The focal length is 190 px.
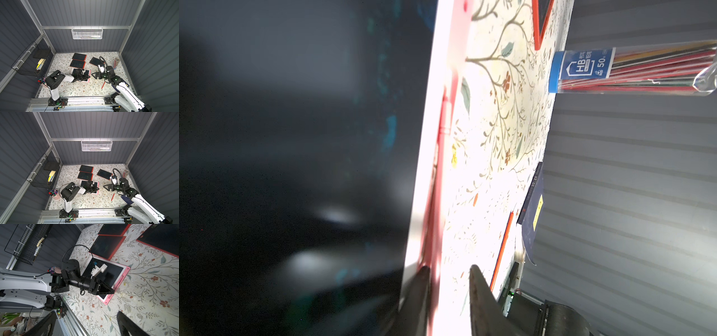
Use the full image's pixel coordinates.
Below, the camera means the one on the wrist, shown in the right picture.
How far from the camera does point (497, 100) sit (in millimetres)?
145

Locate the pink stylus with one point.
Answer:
(445, 116)

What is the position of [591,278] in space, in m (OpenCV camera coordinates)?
(0.427, 0.310, 0.557)

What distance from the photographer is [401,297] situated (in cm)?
8.2

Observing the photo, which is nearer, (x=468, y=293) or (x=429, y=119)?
(x=429, y=119)

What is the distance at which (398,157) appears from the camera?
6.5cm

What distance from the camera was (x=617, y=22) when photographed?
1.456 ft

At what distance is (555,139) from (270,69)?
62.2 cm

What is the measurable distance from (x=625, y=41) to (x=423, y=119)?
621 millimetres

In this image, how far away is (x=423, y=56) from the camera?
2.58 inches

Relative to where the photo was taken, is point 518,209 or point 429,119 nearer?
point 429,119

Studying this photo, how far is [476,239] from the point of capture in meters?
0.167

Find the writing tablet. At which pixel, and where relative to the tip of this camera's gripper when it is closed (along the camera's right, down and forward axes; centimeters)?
(426, 151), offset (-0.9, -5.7, -1.8)

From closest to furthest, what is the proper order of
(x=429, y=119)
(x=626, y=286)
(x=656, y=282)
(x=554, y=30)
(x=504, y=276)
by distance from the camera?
1. (x=429, y=119)
2. (x=554, y=30)
3. (x=504, y=276)
4. (x=656, y=282)
5. (x=626, y=286)

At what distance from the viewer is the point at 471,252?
163 millimetres

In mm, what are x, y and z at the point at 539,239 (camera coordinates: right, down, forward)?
(299, 221, 621)

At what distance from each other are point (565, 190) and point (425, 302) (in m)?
0.595

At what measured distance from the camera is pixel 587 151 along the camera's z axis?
1.683ft

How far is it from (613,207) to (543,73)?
432mm
